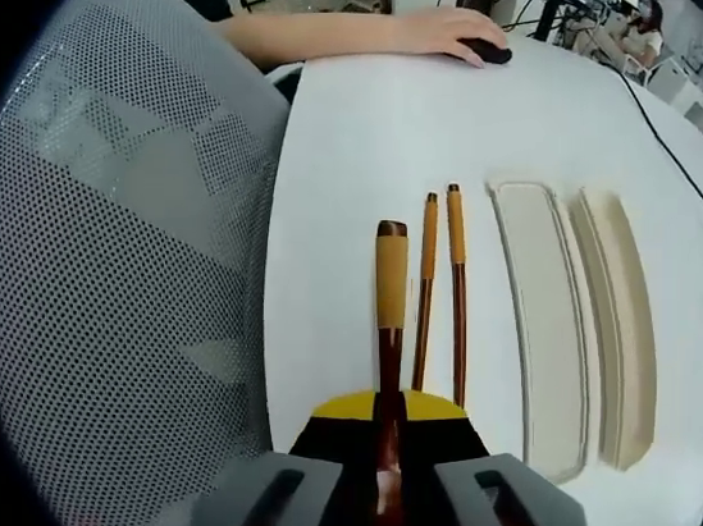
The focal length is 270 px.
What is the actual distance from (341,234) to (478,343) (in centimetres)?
11.6

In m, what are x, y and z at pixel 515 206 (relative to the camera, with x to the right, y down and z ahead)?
(0.123, -0.044, 0.175)

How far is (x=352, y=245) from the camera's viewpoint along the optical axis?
7.16 inches

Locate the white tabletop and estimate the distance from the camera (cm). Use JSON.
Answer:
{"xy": [370, 126], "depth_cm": 21.6}

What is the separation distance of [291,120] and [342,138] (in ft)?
0.206

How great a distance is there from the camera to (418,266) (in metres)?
0.171

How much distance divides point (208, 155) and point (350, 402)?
0.648 ft

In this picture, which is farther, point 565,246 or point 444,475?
point 565,246

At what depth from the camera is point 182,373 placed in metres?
0.144

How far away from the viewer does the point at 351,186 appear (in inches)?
7.78

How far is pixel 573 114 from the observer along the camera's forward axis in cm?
20.3

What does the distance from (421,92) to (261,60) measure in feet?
0.691

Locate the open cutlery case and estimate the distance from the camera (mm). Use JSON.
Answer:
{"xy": [576, 318], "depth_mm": 142}

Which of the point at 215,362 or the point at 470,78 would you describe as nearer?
the point at 215,362

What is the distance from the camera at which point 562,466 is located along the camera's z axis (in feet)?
0.349

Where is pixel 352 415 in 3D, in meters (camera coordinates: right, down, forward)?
(-0.001, 0.053, 0.084)

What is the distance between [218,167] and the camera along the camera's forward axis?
7.46 inches

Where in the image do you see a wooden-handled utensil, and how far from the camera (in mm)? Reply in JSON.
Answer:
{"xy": [388, 343], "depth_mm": 123}

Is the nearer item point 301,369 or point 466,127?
point 301,369

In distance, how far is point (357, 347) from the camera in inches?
6.31
